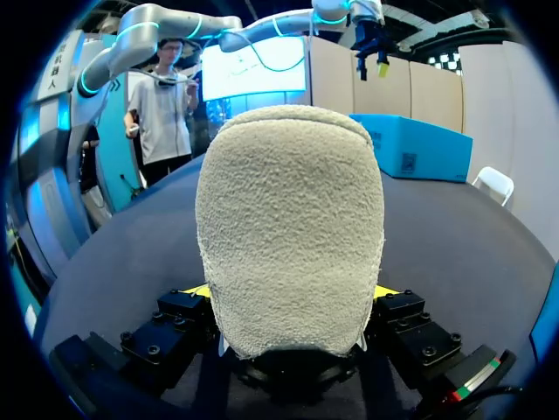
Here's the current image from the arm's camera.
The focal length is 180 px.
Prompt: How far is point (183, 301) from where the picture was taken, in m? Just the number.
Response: 0.067

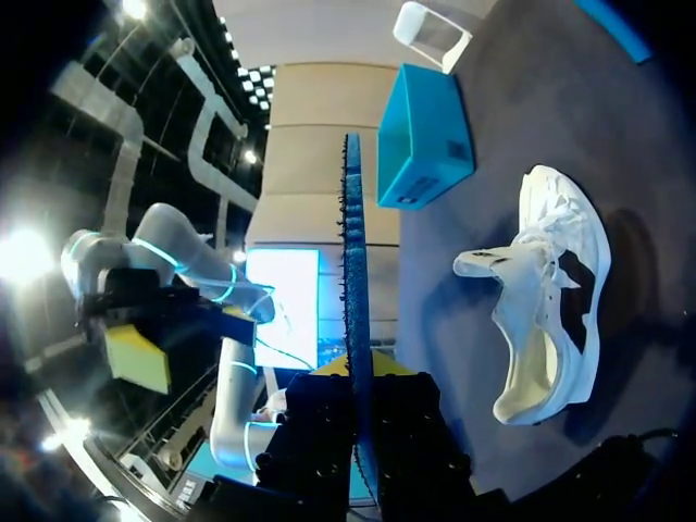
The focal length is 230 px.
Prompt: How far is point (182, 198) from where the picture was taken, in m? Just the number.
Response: 3.359

